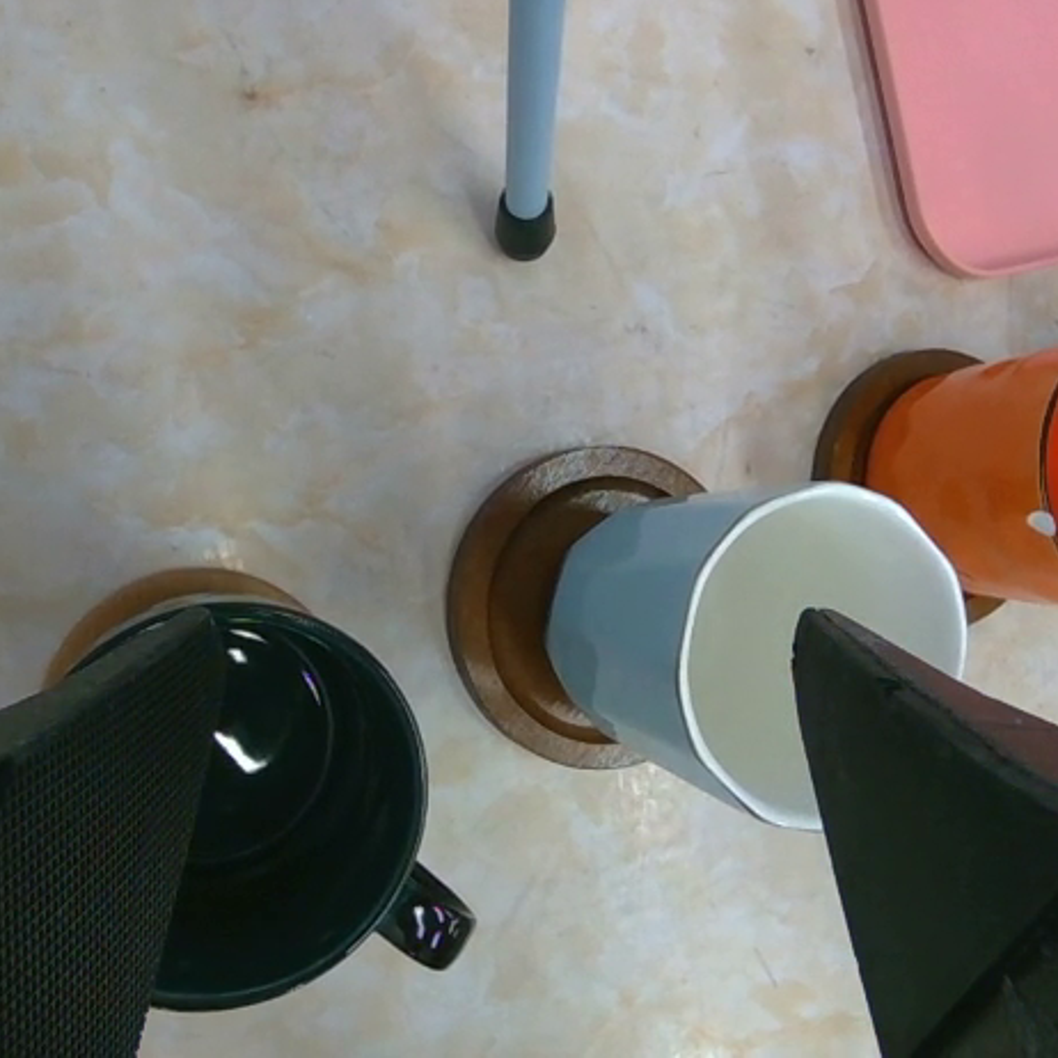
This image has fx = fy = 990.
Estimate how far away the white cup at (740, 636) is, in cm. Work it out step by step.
Physical size ≈ 8.6 cm
Endpoints: (638, 750), (872, 492)
Apparent size = √((872 - 638)² + (750 - 492)²) = 348 px
Distance from the camera = focal length × physical size / apparent size = 990 × 8.6 / 348 = 24.5 cm
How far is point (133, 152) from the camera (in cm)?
29.4
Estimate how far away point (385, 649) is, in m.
0.319
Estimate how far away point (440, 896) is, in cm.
24.6
